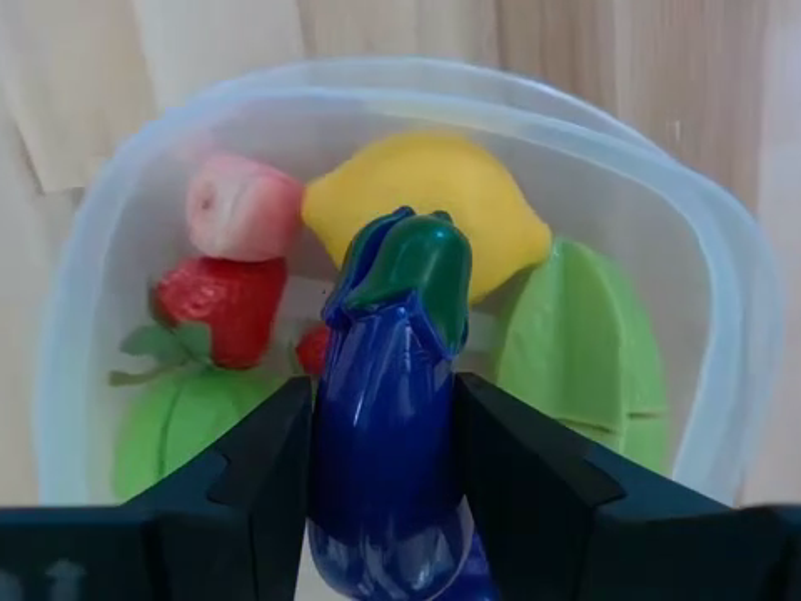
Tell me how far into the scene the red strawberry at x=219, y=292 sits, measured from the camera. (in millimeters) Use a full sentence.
The camera sees the red strawberry at x=219, y=292 at a depth of 132 mm.
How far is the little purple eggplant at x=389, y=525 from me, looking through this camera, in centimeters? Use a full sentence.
The range from the camera to the little purple eggplant at x=389, y=525 is 9.3 cm.
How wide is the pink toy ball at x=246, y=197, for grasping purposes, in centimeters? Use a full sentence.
The true width of the pink toy ball at x=246, y=197 is 2.7 cm.
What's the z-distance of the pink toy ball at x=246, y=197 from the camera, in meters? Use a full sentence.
The estimated depth of the pink toy ball at x=246, y=197 from the camera is 0.127 m.
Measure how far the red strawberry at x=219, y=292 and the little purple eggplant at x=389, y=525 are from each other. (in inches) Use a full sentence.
The distance from the red strawberry at x=219, y=292 to the little purple eggplant at x=389, y=525 is 2.7 in.
